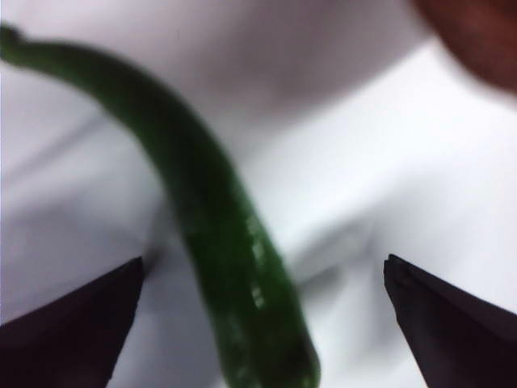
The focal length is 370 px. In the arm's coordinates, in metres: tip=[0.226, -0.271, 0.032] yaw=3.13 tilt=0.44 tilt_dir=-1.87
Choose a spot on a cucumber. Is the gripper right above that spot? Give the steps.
Cucumber: at (219, 234)
Where the gripper would land: (264, 268)
Gap right in the image ≈ -0.017 m
Gap up in the image ≈ 0.013 m
Image right, in the arm's axes = (cos(yaw), sin(yaw)) = (cos(3.13), sin(3.13)) = (-1.000, 0.012)
Image up, in the arm's axes = (-sin(yaw), cos(yaw)) = (-0.012, -1.000)
Move = gap right · image right + gap up · image up = -0.017 · (-1.000, 0.012) + 0.013 · (-0.012, -1.000) = (0.017, -0.013) m
Goal = tip + move = (0.226, -0.271) + (0.017, -0.013) = (0.243, -0.284) m
Distance to move = √(0.017² + (-0.013)²) = 0.021 m
Lined up (within 0.02 m)? 0.021 ≥ 0.02, so no
